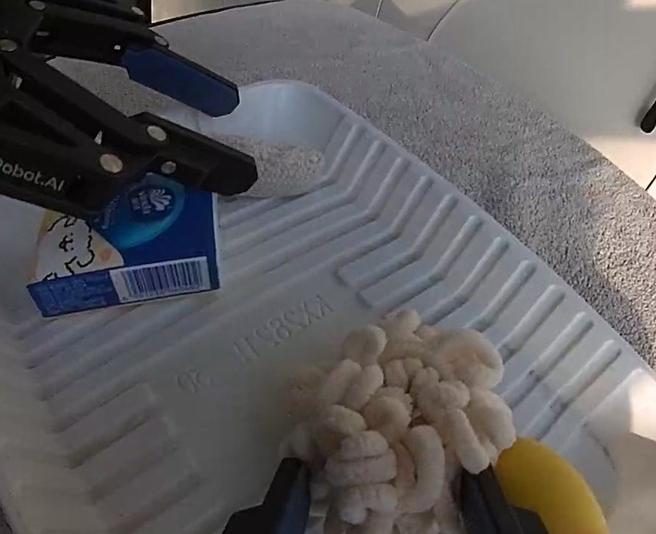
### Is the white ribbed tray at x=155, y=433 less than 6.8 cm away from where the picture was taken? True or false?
false

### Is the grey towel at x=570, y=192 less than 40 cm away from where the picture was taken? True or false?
true

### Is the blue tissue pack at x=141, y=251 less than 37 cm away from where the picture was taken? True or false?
true

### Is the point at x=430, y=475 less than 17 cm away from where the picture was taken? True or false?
true

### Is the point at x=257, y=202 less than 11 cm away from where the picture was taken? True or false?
false

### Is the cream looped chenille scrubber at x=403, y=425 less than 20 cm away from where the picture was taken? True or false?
true

